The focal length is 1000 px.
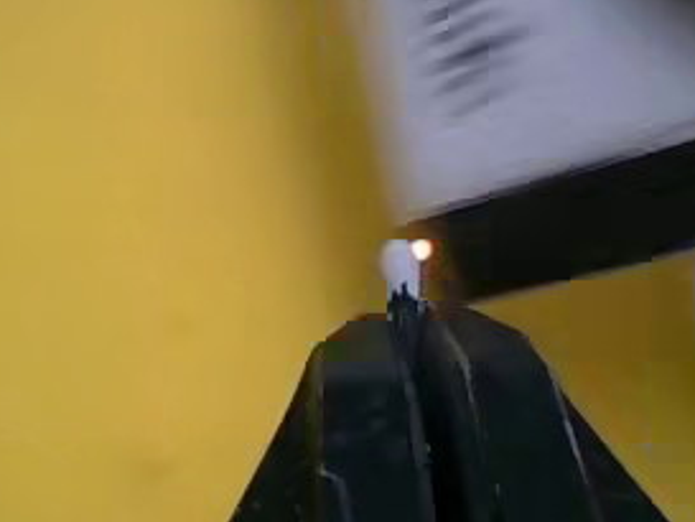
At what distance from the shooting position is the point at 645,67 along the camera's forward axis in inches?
4.13

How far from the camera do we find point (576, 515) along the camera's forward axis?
65 millimetres

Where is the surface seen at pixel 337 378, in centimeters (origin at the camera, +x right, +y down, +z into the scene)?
(-0.1, 0.9, 7.6)

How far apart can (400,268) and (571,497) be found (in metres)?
0.04

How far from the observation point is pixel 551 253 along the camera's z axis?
0.11 m

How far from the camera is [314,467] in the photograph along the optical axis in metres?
0.07

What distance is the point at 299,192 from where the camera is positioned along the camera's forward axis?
16.7cm

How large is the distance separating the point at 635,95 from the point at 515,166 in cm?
1.5

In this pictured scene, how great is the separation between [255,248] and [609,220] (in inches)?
2.74

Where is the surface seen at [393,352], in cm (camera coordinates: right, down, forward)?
(0.4, 0.7, 8.1)

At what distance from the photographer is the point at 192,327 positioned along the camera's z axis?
6.07 inches

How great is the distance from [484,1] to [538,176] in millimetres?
24

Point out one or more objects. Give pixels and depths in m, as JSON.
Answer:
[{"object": "match", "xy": [403, 266], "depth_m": 0.102}]

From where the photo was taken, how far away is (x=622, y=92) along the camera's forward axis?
10.6 centimetres

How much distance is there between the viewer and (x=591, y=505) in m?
0.07
